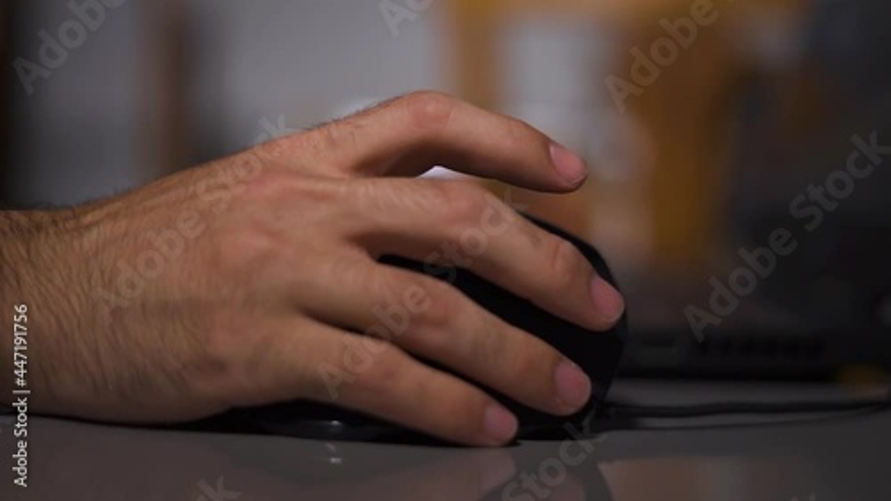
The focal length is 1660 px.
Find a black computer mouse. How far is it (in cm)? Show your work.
Position in the image: (506, 309)
Edges: (250, 423), (624, 316)
Size in pixels = √((624 − 250)² + (423 − 316)²) = 389 px
Actual size ≈ 10.5 cm
Depth = focal length × actual size / size in pixels = 1660 × 10.5 / 389 = 44.8 cm
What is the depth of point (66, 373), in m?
0.455
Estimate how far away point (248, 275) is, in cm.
43.9
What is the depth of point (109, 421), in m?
0.460
